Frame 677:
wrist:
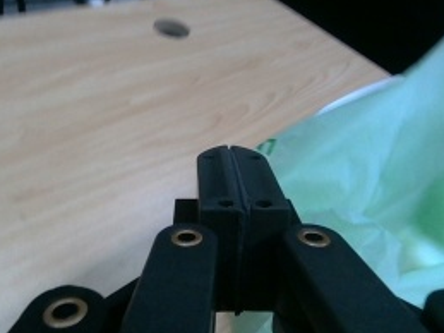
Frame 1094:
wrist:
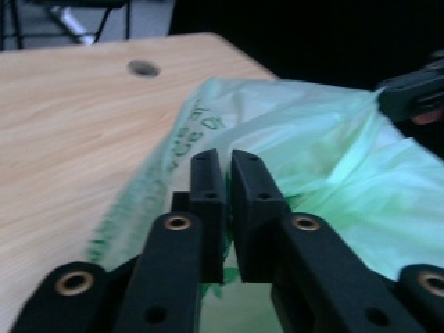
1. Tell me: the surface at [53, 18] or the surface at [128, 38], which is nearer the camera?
the surface at [128, 38]
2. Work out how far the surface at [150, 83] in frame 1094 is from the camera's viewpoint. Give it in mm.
436 mm
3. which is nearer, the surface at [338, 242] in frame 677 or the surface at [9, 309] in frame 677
the surface at [338, 242] in frame 677
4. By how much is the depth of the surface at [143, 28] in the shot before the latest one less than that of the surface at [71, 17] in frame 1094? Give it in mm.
1201 mm
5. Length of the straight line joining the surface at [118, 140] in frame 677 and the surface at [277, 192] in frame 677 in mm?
269 mm
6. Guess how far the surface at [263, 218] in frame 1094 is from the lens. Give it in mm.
78 mm
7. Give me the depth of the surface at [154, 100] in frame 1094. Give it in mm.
411 mm
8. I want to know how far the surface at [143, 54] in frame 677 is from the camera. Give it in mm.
435 mm
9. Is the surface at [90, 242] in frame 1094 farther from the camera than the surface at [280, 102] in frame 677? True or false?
false
